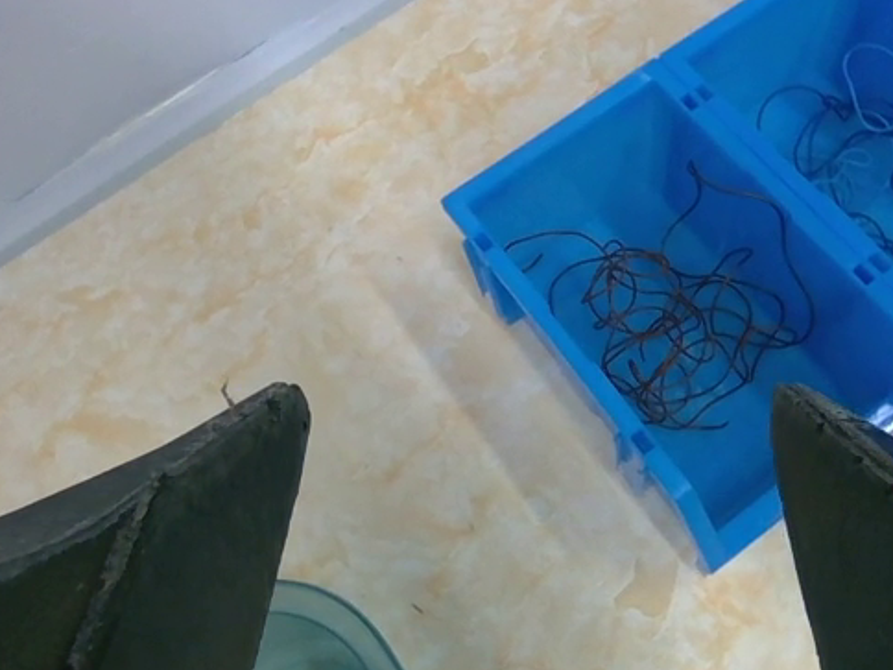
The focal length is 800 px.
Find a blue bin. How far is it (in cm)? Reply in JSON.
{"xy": [595, 181], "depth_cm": 50.1}
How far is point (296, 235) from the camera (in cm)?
57.3
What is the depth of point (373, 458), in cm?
50.4
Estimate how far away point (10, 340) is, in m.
0.56
